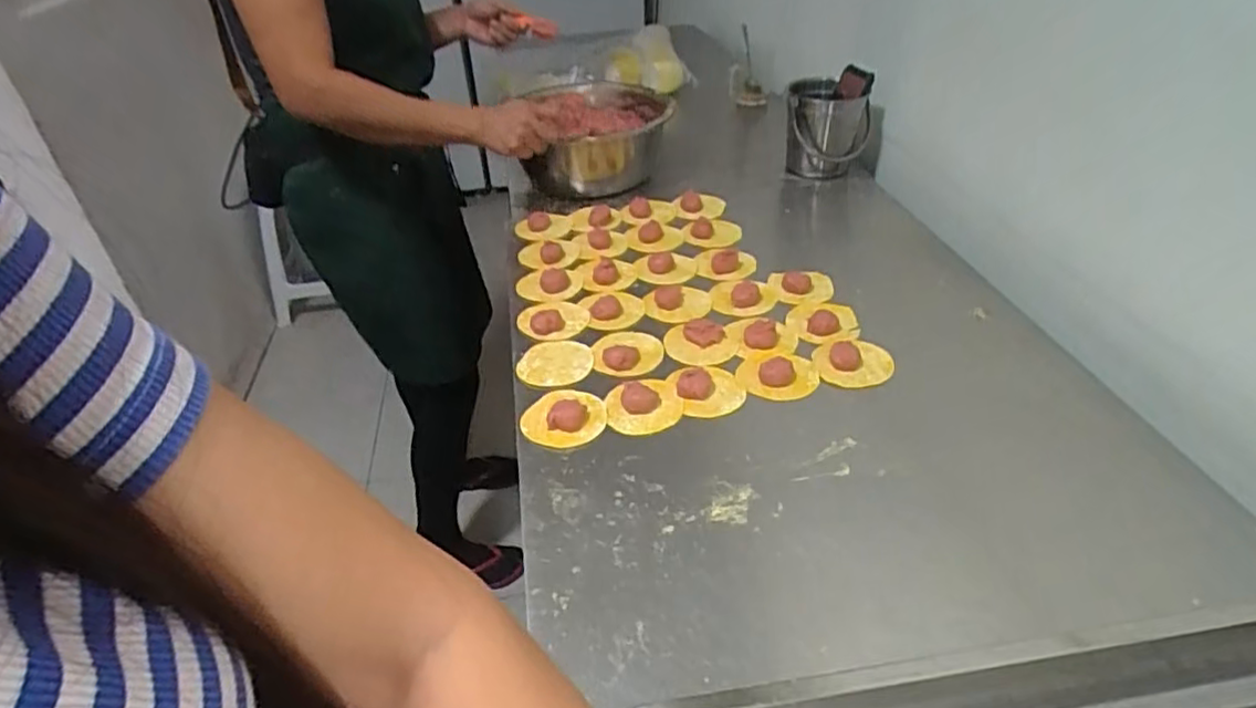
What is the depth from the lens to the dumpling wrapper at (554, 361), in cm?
79.8
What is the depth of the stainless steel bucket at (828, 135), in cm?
109.2
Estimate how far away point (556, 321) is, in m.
0.848
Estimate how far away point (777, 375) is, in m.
0.746
